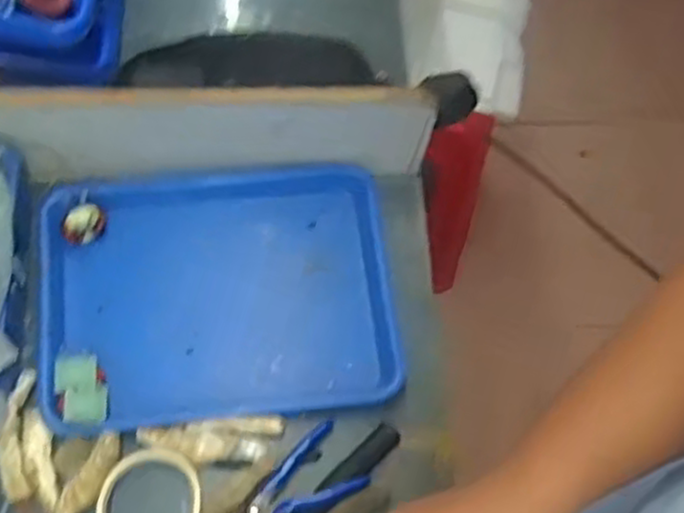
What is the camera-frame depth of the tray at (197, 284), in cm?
72.5
